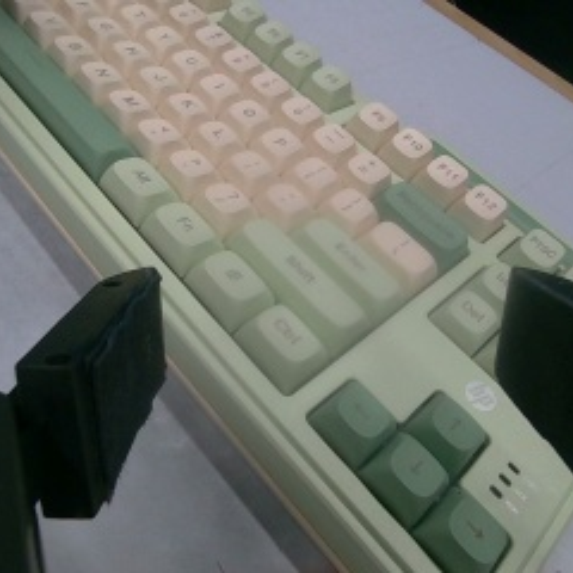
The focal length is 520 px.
For the slowest grab of the long green spacebar, should the gripper parked at the left or right edge of the picture be used?
A: right
B: left
A
If the Ctrl key seen at (x=275, y=337) is struck on the side facing away from the long green spacebar, which way does it get knocked from the camera's view, left or right?
A: right
B: left
B
